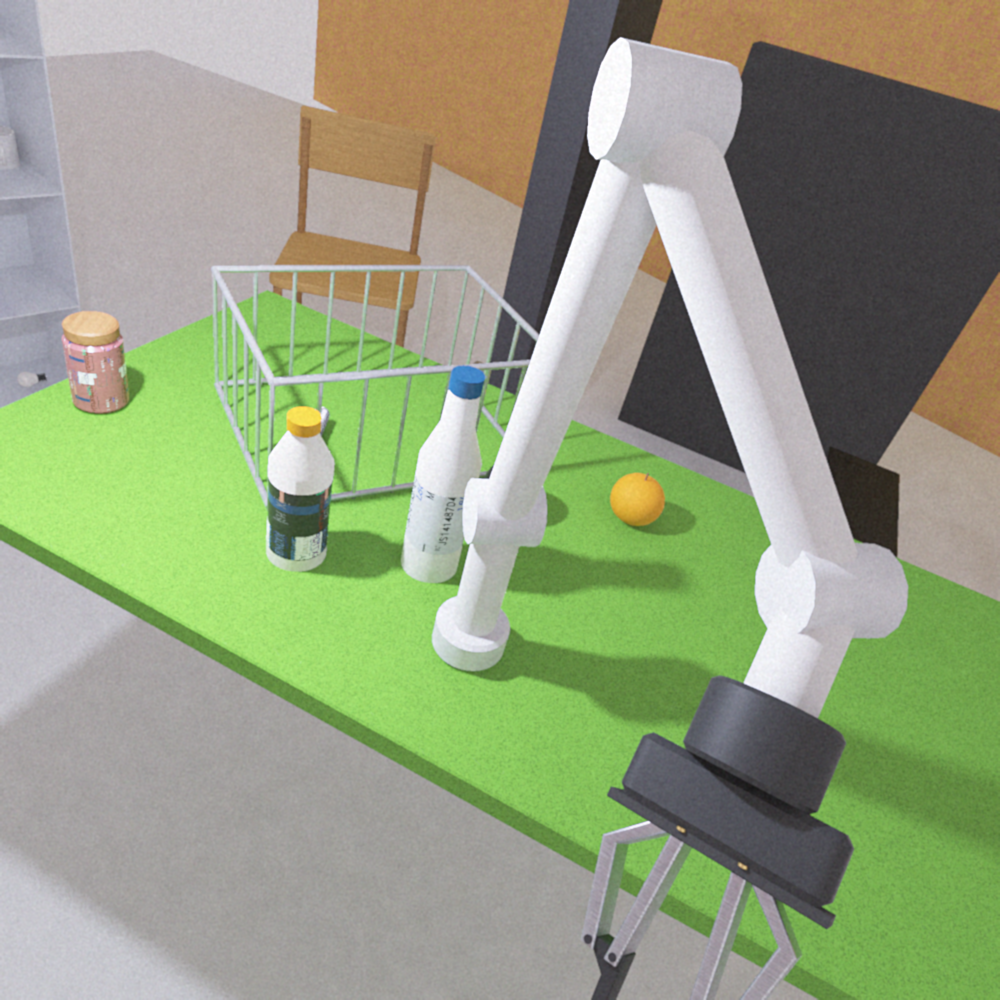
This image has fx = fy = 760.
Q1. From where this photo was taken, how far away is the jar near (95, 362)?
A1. 33.2 inches

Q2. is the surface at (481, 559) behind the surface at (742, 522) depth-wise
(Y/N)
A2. N

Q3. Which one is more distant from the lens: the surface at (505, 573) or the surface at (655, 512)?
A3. the surface at (655, 512)

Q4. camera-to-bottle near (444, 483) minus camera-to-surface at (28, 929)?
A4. -21.9 inches

